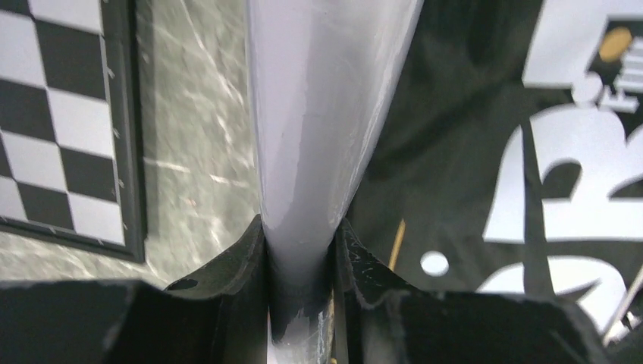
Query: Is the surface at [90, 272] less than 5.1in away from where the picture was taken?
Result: no
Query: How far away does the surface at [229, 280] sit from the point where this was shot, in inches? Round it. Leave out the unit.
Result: 3
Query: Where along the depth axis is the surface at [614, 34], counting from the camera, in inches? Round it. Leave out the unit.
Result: 5
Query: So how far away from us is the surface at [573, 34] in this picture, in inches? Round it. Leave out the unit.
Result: 5
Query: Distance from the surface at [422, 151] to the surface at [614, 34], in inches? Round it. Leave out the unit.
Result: 4
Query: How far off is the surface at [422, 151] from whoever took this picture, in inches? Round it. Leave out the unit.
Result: 7
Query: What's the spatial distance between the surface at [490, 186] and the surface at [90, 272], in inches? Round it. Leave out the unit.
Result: 13
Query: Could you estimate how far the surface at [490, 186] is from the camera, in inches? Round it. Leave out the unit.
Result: 7
